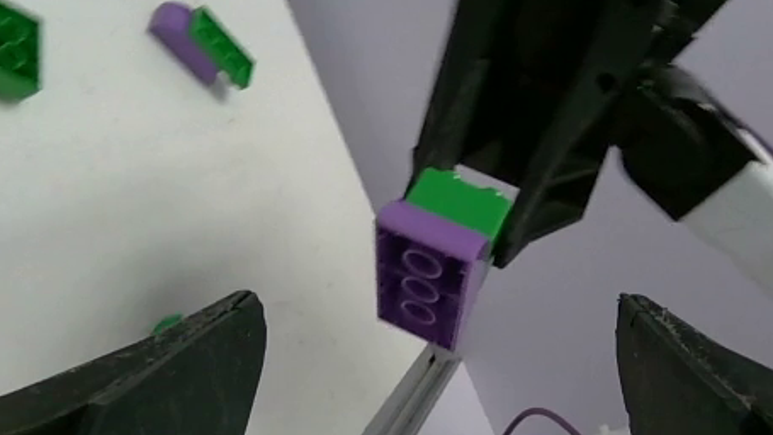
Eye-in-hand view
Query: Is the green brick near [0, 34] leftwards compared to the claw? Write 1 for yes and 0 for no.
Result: 1
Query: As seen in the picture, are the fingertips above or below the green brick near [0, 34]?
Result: below
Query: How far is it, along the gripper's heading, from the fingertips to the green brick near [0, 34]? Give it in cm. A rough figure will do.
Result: 23
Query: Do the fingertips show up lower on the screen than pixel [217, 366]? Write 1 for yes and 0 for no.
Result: 0
